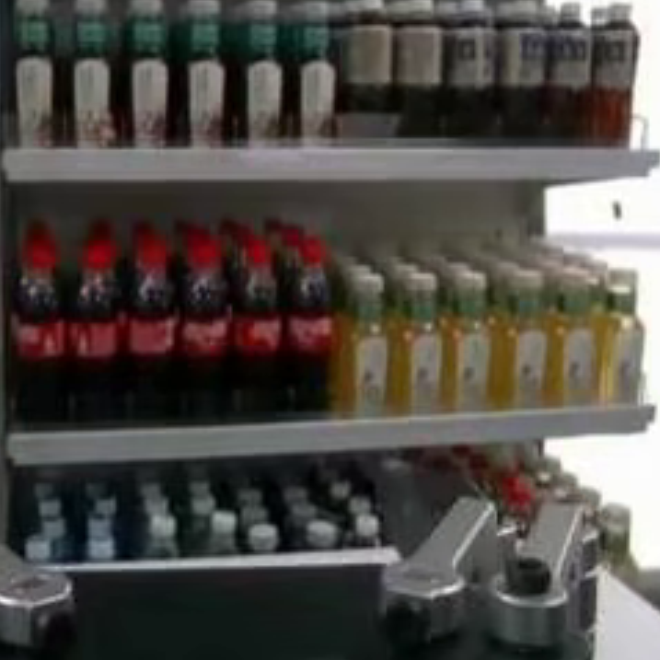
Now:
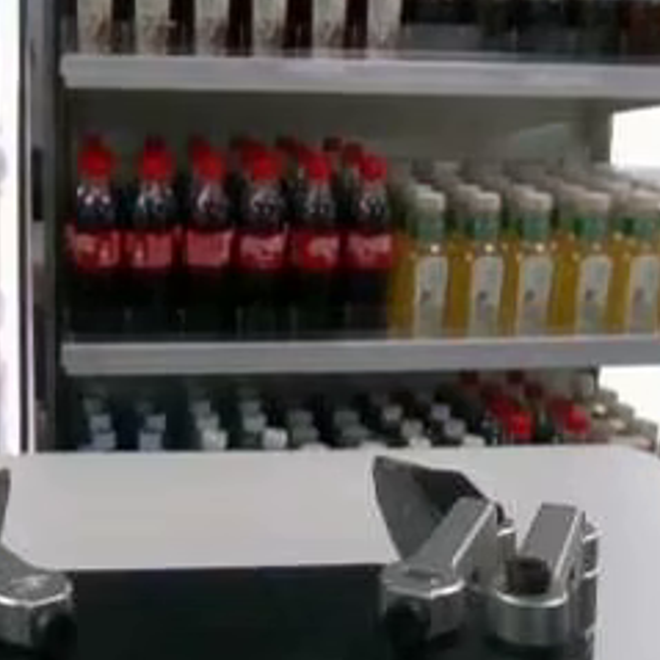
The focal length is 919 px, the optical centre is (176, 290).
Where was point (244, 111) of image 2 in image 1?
[184, 199]
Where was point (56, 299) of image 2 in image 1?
[3, 389]
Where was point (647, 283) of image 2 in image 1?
[581, 356]
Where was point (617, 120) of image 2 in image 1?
[548, 194]
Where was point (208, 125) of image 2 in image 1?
[150, 213]
